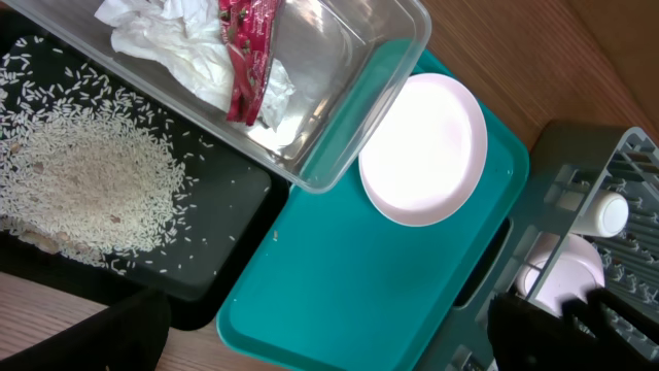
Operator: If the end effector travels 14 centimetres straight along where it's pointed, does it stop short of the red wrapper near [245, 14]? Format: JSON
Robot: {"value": true}
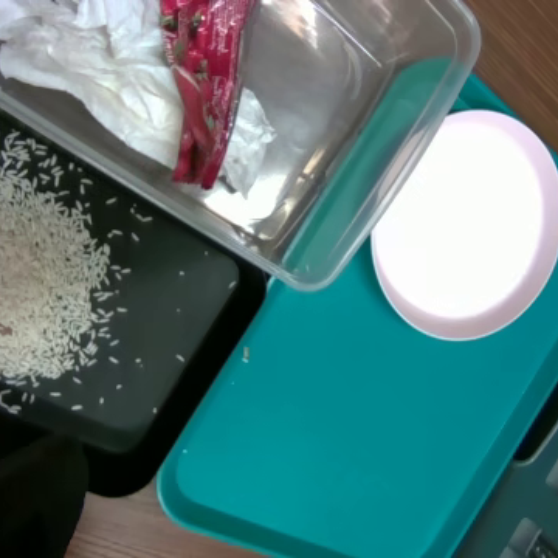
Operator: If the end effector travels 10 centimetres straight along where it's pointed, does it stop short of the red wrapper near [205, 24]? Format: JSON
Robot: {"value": true}
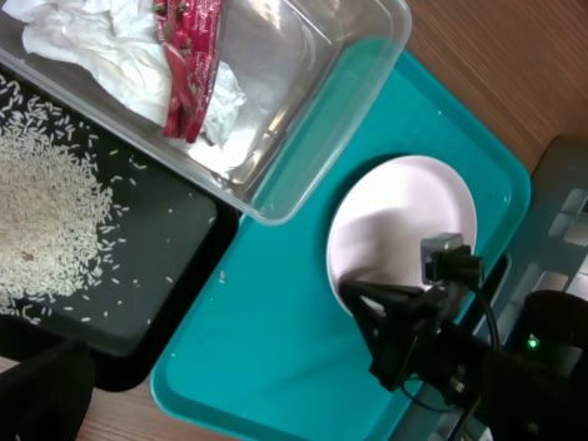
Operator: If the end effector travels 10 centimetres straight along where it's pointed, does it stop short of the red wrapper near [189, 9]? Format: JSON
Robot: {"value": true}
